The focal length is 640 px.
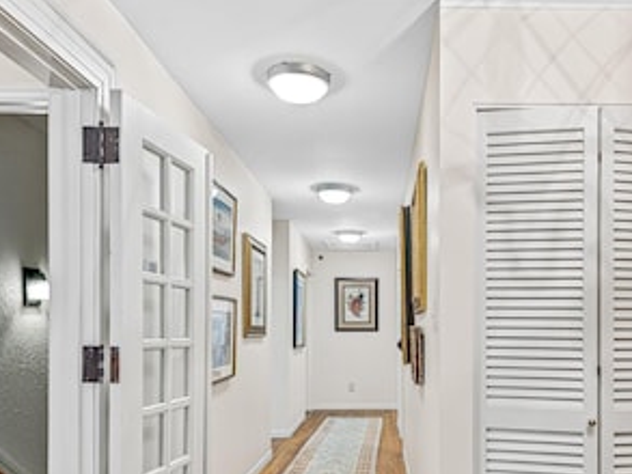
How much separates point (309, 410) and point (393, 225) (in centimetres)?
299

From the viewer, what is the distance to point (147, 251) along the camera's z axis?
257 centimetres

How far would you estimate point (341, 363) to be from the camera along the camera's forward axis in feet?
29.8

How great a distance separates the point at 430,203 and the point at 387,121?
1293 mm

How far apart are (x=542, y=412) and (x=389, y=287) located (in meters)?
6.94

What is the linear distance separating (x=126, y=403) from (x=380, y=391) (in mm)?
7051

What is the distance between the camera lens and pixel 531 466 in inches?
85.2

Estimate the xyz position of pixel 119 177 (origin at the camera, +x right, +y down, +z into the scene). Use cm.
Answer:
(-66, -18, 240)

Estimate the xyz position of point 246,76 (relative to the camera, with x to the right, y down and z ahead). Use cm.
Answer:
(-31, -75, 335)

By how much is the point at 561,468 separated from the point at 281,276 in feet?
17.6

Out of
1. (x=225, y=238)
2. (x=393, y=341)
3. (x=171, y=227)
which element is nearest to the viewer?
(x=171, y=227)

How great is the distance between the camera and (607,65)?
238cm

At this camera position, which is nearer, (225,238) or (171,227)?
(171,227)

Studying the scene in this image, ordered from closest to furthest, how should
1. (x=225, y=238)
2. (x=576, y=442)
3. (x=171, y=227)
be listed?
(x=576, y=442) → (x=171, y=227) → (x=225, y=238)

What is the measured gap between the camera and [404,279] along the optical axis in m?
4.49

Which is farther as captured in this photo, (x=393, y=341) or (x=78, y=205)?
(x=393, y=341)

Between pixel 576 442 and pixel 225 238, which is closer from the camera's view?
pixel 576 442

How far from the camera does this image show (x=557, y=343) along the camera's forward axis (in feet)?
7.25

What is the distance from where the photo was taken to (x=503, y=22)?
8.04ft

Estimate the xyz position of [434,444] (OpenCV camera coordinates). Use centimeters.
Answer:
(48, 84, 244)

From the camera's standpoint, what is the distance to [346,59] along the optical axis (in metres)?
3.08

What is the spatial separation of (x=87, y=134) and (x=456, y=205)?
131 cm

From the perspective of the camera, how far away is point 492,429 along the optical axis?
223 cm
